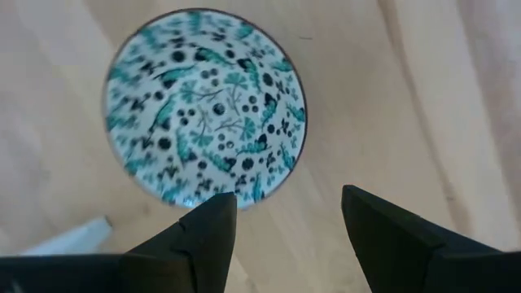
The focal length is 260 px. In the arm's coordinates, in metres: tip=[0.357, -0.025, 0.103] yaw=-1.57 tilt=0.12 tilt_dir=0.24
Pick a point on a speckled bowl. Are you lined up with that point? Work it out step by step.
Speckled bowl: at (205, 100)
Spot straight below the gripper: (278, 138)
Gap right in the picture ≈ -0.060 m
Gap up in the picture ≈ 0.033 m
Picture right, in the arm's axes = (cos(yaw), sin(yaw)) = (cos(-1.57), sin(-1.57)) = (0.001, -1.000)
Picture up, in the arm's axes = (-sin(yaw), cos(yaw)) = (1.000, 0.001)
Move = gap right * picture right + gap up * picture up = -0.060 * (0.001, -1.000) + 0.033 * (1.000, 0.001) = (0.033, 0.060) m
Goal = tip + move = (0.357, -0.025) + (0.033, 0.060) = (0.390, 0.035) m
Distance to move = sqrt(0.033^2 + 0.060^2) = 0.068 m
Lined up (within 0.02 m)? 0.068 >= 0.02, so no
